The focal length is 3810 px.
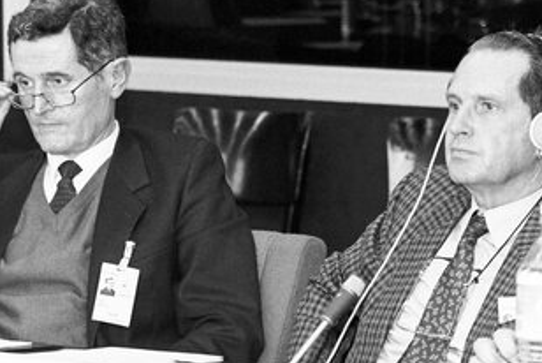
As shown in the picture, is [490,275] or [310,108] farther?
[310,108]

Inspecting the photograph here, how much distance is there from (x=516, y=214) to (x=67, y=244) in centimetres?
84

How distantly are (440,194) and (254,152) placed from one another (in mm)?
3646

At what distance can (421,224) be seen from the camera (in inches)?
244

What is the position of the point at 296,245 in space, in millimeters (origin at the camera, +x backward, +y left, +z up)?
(-6345, -42, -107)

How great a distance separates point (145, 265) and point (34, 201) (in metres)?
0.38

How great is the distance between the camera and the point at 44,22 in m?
6.46

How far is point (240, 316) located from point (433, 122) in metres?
3.65

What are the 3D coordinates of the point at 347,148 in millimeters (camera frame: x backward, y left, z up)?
(-10311, -207, 88)

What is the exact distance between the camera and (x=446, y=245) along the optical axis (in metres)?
6.13

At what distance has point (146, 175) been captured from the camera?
20.9ft

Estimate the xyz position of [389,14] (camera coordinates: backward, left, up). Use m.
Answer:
(-10.26, -0.32, 0.45)

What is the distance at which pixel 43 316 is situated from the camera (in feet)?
20.9

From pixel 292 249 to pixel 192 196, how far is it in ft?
0.62

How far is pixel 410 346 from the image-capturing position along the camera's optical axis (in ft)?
19.6

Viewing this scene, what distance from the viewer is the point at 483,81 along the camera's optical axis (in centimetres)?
606

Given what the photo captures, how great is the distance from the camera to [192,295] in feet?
20.2

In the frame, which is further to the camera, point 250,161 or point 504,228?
point 250,161

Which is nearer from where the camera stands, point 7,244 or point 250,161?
point 7,244

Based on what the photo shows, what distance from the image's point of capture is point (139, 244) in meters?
6.27

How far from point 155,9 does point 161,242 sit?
4.64m
